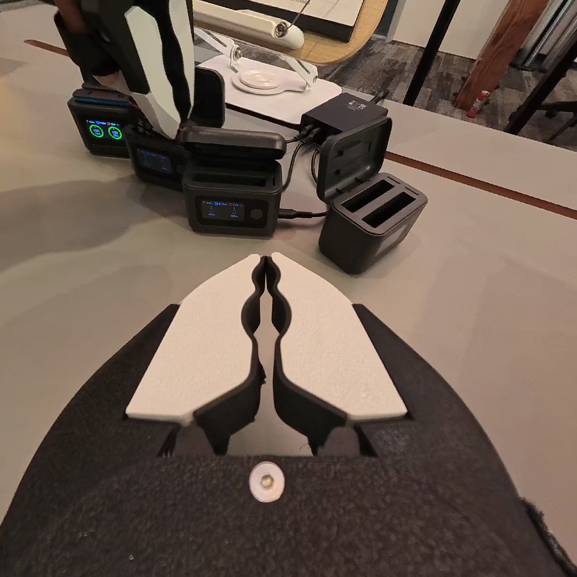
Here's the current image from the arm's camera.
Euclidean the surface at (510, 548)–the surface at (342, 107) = 419 mm.
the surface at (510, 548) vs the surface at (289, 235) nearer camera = The surface at (510, 548).
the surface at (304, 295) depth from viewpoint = 100 mm.
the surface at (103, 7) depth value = 132 mm.
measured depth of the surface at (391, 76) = 2455 mm.
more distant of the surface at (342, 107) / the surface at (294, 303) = The surface at (342, 107).
